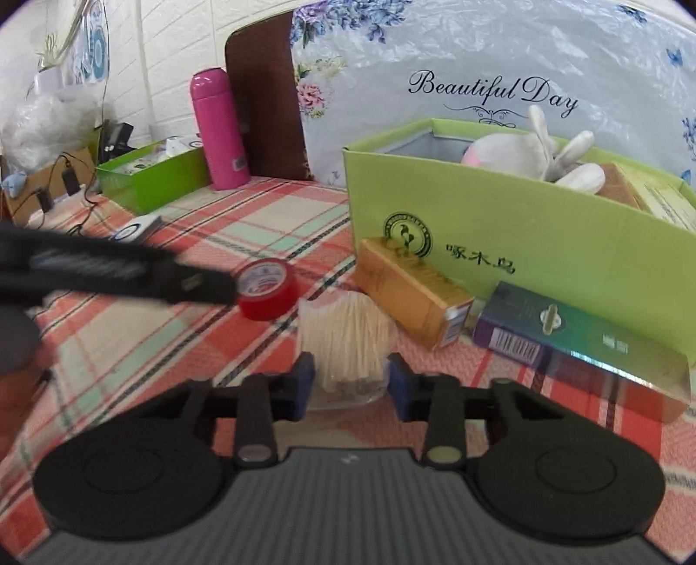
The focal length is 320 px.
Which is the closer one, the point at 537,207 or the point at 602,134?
the point at 537,207

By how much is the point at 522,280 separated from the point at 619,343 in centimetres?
7.2

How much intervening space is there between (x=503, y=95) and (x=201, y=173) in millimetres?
449

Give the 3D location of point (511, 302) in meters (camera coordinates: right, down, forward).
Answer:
(0.093, 0.012, 0.167)

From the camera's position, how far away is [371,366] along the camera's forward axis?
0.13 m

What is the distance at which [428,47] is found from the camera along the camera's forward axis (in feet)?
0.82

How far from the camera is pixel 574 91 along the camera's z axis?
0.646ft

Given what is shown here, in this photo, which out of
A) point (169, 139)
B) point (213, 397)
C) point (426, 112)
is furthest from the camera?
point (169, 139)

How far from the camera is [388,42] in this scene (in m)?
0.27

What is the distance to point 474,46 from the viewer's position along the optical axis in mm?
227

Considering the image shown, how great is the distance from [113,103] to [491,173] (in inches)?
46.28

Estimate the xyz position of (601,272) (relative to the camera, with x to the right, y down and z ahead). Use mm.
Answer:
(137, -5, 136)

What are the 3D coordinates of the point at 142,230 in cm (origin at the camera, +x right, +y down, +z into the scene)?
(-23.9, -5.9, 31.7)

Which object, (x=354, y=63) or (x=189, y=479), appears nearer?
(x=189, y=479)

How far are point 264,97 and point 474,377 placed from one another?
44.7cm

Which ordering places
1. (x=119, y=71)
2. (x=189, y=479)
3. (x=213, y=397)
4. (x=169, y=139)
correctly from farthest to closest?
1. (x=119, y=71)
2. (x=169, y=139)
3. (x=213, y=397)
4. (x=189, y=479)

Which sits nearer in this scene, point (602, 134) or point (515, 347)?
point (515, 347)

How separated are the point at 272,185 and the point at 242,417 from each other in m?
0.40

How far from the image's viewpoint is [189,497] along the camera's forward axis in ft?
0.13

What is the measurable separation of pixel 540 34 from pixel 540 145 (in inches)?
4.54

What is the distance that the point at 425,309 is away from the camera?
0.17 metres

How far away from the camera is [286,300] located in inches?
8.32

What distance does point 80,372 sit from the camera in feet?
0.57
